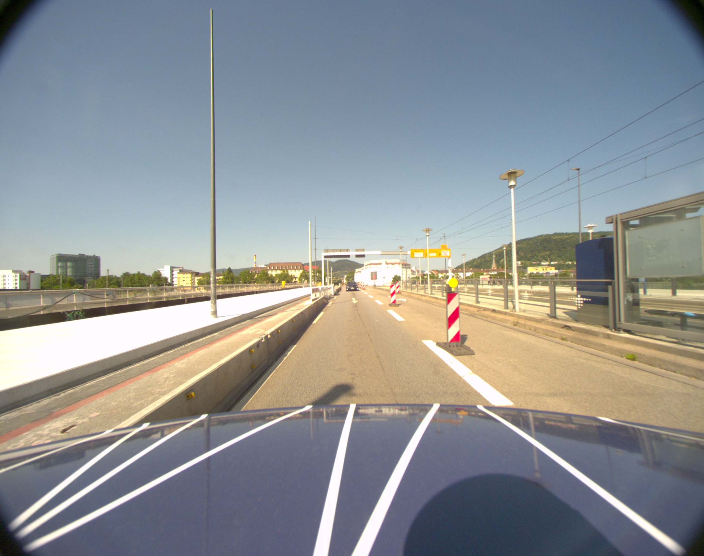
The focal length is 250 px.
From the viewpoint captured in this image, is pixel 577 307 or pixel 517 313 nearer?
pixel 577 307

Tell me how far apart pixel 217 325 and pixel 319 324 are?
349 cm

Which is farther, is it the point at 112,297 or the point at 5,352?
the point at 112,297

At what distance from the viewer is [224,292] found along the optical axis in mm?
20748

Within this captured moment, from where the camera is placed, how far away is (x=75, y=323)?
952cm

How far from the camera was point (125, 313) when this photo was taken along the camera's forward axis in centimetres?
1156

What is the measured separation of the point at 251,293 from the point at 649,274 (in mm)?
27196

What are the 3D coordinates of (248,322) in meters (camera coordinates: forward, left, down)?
(10.68, 4.51, 1.81)

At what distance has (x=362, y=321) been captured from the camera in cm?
956

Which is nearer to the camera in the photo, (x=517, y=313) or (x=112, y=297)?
(x=517, y=313)

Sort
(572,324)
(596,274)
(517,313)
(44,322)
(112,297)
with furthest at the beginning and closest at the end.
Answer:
(112,297), (44,322), (517,313), (572,324), (596,274)

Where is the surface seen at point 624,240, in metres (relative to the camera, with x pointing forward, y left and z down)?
(4.62, -5.07, -0.75)

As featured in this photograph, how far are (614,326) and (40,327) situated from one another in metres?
16.2

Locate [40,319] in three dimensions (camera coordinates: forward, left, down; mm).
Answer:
(8391, 10634, 1297)

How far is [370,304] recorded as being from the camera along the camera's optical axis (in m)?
15.5

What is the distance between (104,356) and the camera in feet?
17.2

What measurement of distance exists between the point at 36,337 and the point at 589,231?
26.7 meters

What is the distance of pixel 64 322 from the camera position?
906cm

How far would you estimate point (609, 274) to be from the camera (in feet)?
17.0

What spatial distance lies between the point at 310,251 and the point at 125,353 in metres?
29.2

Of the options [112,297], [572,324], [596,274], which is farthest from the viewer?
[112,297]

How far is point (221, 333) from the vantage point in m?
8.61

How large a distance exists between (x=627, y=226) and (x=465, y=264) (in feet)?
104
